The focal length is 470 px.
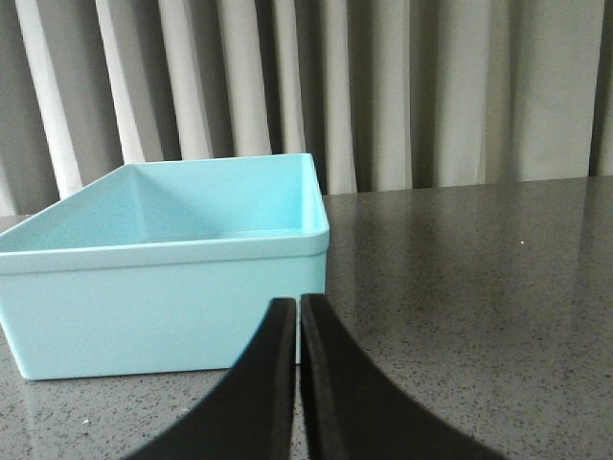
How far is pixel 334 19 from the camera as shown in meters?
0.68

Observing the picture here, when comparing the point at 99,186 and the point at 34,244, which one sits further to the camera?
the point at 99,186

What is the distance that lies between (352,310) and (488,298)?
11.9 cm

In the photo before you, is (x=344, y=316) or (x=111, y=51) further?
(x=111, y=51)

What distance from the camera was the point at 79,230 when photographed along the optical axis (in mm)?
423

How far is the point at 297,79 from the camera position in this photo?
708 millimetres

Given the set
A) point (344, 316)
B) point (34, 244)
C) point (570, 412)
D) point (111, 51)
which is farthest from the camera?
point (111, 51)

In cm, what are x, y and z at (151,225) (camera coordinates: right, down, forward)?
(-19.8, 2.1, 60.0)

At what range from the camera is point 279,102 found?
2.427ft

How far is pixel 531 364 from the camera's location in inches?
12.69

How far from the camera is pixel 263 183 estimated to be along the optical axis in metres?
0.59

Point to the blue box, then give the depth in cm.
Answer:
[164,298], 31.0 cm

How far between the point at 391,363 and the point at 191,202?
0.36 metres

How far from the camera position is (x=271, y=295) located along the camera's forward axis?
31.2 cm

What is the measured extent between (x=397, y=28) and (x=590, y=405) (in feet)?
1.80

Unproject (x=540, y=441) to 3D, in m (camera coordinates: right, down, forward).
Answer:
(0.128, 0.127, 0.259)

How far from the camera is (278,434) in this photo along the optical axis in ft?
0.22

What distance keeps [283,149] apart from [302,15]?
0.20m
